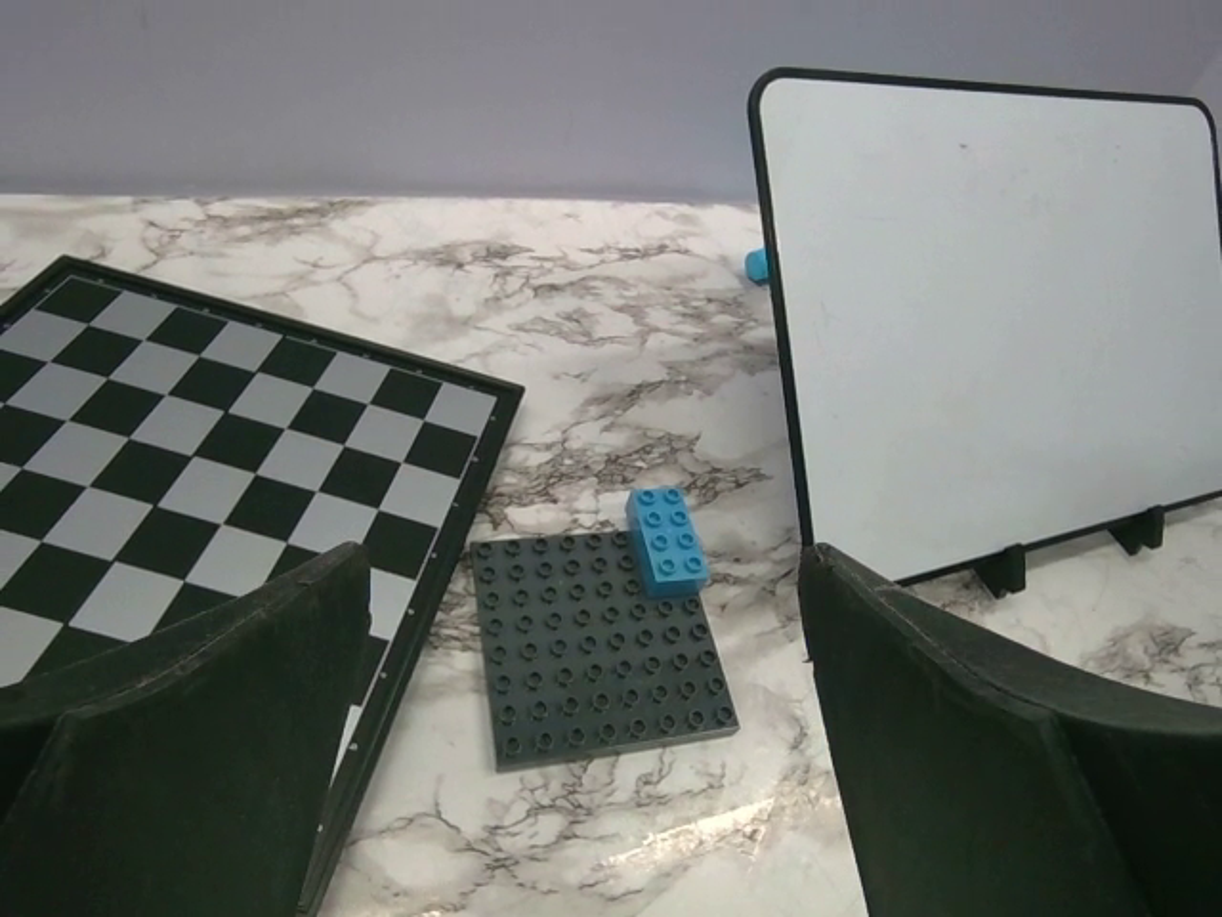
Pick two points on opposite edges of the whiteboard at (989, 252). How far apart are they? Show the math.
Physical size ~ 28.7 cm
Endpoints: (980, 87), (1006, 544)
Size in the image = sqrt((1006 - 980)**2 + (544 - 87)**2) = 458 px
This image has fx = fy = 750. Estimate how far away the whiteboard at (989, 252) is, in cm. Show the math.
Distance = focal length * physical size / size in the image = 750 * 28.7 / 458 = 47.0 cm
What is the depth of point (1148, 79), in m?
0.762
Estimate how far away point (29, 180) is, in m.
0.549
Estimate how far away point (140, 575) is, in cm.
36.7
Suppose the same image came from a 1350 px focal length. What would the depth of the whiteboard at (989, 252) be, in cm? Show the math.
Distance = focal length * physical size / size in the image = 1350 * 28.7 / 458 = 84.6 cm
